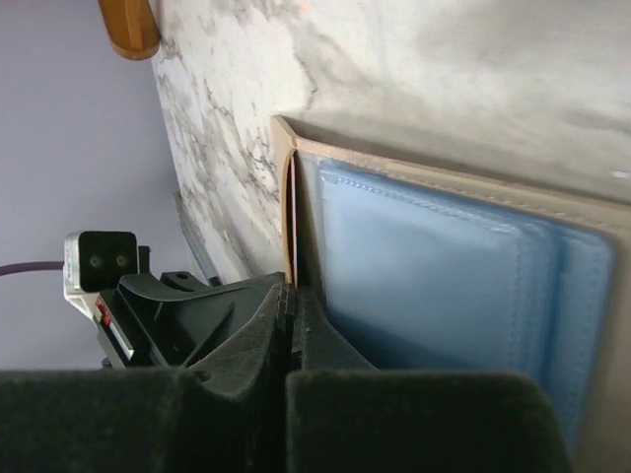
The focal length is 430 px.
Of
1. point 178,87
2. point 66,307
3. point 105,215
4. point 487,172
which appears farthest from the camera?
point 66,307

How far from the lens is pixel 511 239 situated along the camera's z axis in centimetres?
8.0

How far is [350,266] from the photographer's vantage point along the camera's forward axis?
0.134 m

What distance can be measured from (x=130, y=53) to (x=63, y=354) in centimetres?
51.3

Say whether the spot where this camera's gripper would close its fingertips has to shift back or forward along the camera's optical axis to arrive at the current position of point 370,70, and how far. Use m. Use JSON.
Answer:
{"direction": "back", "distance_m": 0.037}

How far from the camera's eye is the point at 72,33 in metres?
0.468

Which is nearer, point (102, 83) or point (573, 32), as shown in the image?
point (573, 32)

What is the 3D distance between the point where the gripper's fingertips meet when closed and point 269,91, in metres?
0.087

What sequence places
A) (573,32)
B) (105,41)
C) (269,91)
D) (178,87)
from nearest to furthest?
(573,32) → (269,91) → (178,87) → (105,41)

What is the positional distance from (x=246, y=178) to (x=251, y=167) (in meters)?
0.017

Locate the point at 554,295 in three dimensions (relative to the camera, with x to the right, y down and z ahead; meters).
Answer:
(0.042, 0.010, 0.075)

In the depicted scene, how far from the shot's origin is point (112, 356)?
24.1 cm

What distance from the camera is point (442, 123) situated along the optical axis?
0.094m

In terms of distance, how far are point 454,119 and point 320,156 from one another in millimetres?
54

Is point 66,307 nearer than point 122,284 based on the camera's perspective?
No

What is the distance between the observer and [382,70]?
0.108 m

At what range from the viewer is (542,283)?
7.7 centimetres

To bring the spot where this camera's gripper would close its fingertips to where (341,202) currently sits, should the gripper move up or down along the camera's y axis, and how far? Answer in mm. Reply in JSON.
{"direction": "up", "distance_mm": 30}

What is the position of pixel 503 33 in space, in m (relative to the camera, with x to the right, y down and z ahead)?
(0.033, -0.035, 0.074)

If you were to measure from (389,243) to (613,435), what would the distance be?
0.200 feet

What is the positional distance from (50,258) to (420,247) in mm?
614

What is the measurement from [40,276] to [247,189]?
0.480 metres

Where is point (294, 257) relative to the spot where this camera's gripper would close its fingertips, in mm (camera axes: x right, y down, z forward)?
(-2, -11, 22)

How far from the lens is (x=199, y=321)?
0.234 metres

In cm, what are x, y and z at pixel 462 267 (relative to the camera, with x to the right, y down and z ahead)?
(3.2, 0.7, 9.3)

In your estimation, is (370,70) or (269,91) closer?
(370,70)

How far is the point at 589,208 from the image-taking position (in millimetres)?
67
